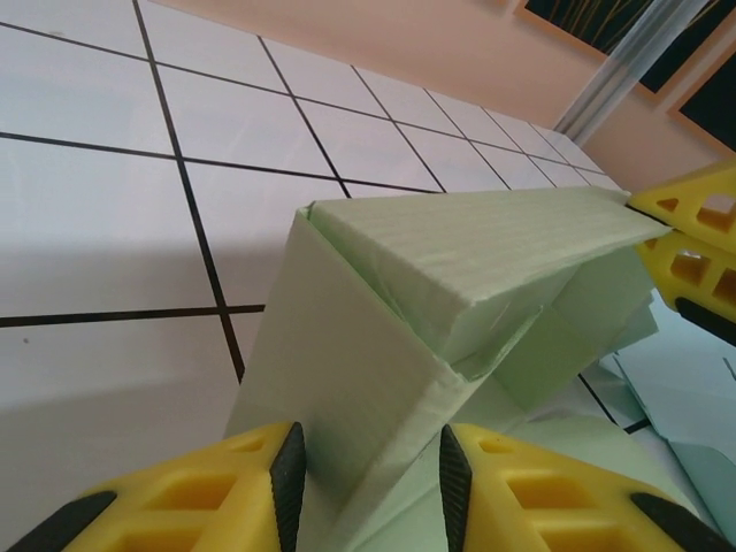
What's the camera depth reading for the spot at pixel (595, 305)?
20.3 centimeters.
Estimate the distance that separates the spot at pixel (250, 246) and the paper box at (460, 270).
roughly 16.1 centimeters
Taking the spot at pixel (373, 383) as the reference, how far behind it is the spot at pixel (144, 424) in depth?
The gap is 6.5 centimeters.
How far from the spot at pixel (373, 383) is the spot at pixel (144, 424)?
About 10.0 centimeters apart.
If I'm looking through this camera, how far away is the paper box at (460, 270)?
7.1 centimeters or so.
Tell me the distance from the camera to the spot at pixel (250, 246).
The spot at pixel (250, 246) sits about 21.6 centimeters away.
